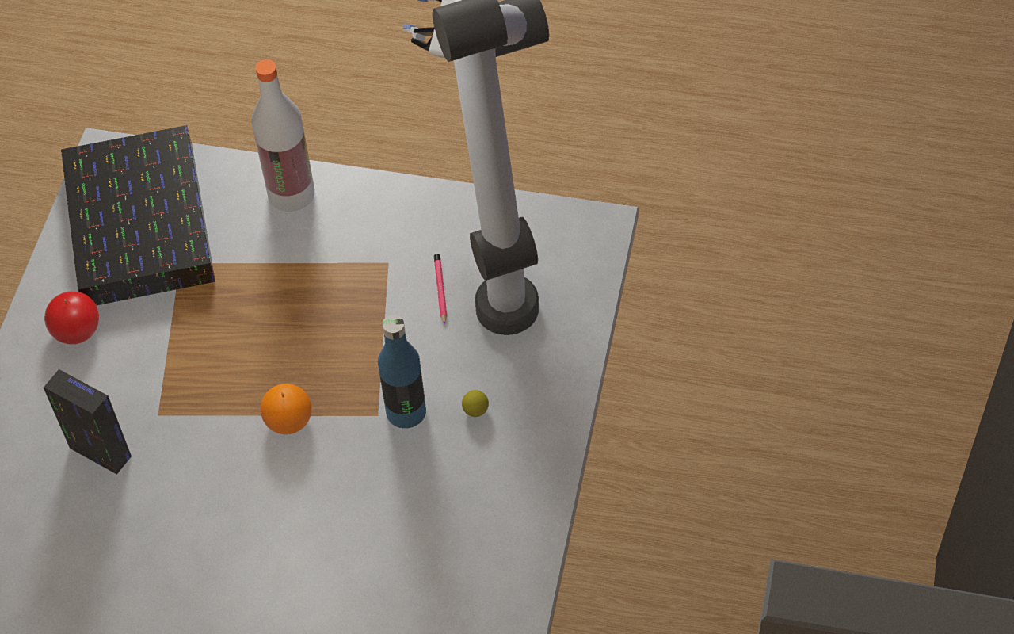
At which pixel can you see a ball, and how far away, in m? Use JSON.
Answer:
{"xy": [474, 403], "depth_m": 2.820}

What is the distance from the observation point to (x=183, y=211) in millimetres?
3021

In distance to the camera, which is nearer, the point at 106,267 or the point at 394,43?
the point at 106,267

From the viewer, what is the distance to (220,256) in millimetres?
3031

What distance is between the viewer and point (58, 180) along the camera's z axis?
3958mm

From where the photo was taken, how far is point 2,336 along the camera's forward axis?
9.710 feet

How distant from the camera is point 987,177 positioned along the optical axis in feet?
12.737

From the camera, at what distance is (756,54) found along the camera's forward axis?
4.087 metres

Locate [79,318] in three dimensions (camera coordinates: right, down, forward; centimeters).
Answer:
(-64.0, 0.2, 289.4)

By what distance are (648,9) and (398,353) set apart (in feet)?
5.558

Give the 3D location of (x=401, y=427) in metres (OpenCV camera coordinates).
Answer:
(-0.156, 0.163, 2.842)

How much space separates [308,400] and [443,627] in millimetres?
398

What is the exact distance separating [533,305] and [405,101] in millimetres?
1235

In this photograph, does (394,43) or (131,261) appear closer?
(131,261)

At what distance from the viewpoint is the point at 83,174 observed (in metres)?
3.069

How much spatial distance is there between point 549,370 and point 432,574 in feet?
1.234

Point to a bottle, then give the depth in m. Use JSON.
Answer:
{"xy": [281, 143], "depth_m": 2.938}

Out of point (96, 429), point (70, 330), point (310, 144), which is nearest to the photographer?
point (96, 429)

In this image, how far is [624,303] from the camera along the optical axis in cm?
373.8
